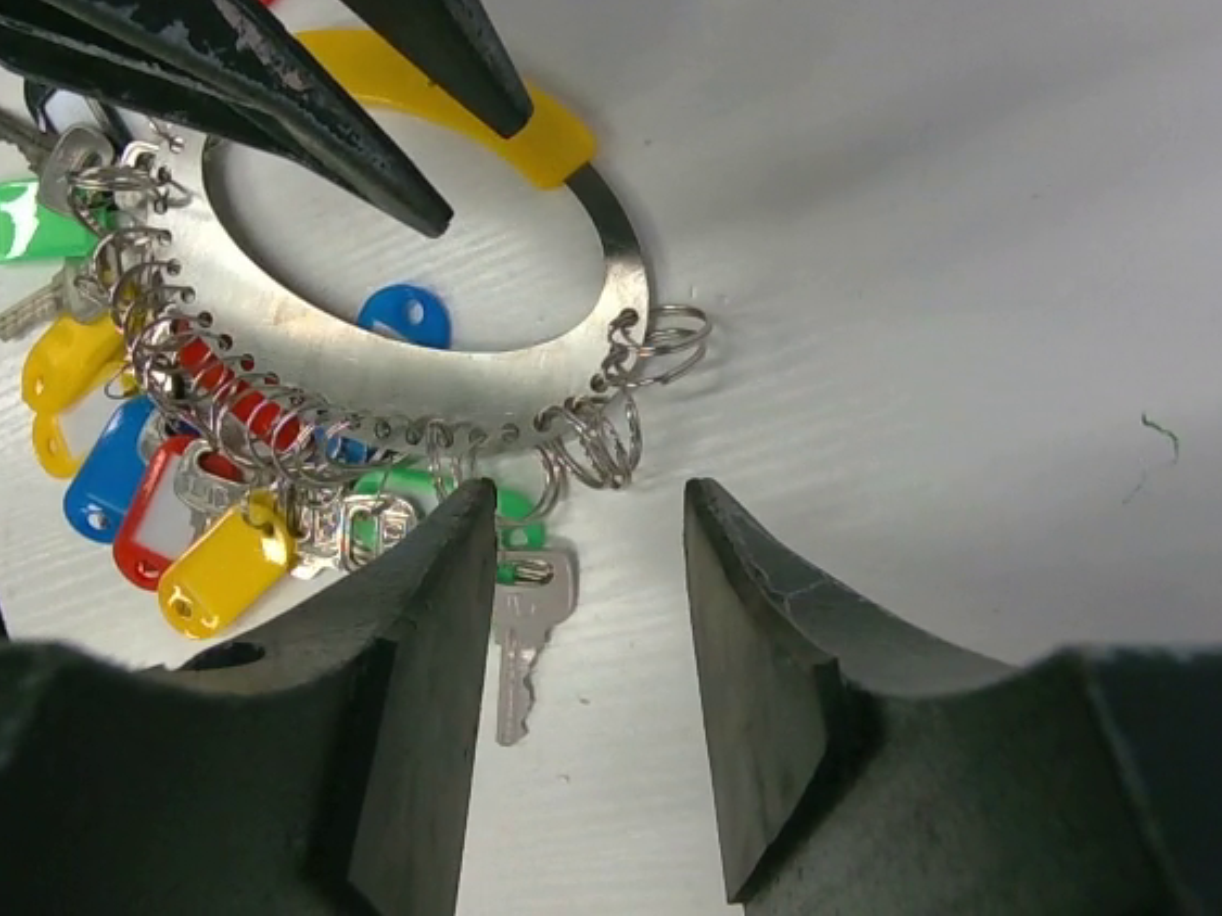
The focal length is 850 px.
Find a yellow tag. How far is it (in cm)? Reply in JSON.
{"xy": [246, 552], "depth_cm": 21.5}
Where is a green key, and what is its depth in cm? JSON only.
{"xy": [9, 226], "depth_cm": 23.1}
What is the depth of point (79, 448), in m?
0.233
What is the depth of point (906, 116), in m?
0.171
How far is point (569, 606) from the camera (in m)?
0.199
